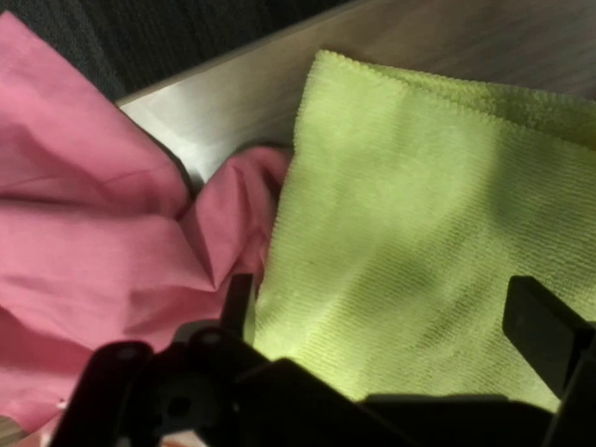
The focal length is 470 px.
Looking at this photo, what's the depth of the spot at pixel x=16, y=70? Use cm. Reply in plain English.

The spot at pixel x=16, y=70 appears at a camera distance of 18.5cm.

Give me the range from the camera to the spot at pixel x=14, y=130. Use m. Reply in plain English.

The z-distance from the camera to the spot at pixel x=14, y=130 is 0.187m.

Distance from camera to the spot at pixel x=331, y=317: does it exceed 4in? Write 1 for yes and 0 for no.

1

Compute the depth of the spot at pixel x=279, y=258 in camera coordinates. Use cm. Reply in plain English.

The distance between the lens and the spot at pixel x=279, y=258 is 17.2cm.

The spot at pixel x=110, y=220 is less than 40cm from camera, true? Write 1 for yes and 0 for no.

1

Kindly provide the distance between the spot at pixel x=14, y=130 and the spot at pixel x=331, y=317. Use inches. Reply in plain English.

A straight line from the spot at pixel x=14, y=130 to the spot at pixel x=331, y=317 would be 5.8in long.

